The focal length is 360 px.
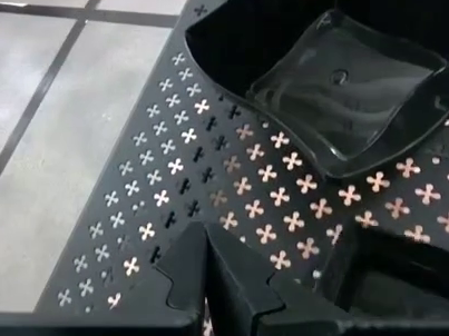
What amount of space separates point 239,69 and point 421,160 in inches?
3.04

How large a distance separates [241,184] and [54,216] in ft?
4.273

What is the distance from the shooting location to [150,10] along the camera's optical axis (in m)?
1.595

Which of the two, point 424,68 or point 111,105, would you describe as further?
point 111,105

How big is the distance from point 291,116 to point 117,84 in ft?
4.691

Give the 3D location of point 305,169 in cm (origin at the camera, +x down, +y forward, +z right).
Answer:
(0.1, 15.0, 3.2)

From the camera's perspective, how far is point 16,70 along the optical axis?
1.656 meters

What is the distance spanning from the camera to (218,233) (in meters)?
0.098

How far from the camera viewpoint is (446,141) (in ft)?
0.468

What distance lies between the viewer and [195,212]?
0.499 feet

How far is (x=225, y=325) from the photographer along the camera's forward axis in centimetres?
8.0

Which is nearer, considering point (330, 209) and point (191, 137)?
point (330, 209)

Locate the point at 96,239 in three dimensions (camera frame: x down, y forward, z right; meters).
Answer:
(0.032, 0.156, -0.058)

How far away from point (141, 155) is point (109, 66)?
148.8cm

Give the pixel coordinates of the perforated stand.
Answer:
[185, 155]

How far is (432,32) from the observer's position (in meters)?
0.146

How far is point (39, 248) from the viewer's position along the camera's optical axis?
123.2 centimetres

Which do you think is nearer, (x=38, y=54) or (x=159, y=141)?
(x=159, y=141)

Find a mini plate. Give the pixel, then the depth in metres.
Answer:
[350,93], 0.154 metres
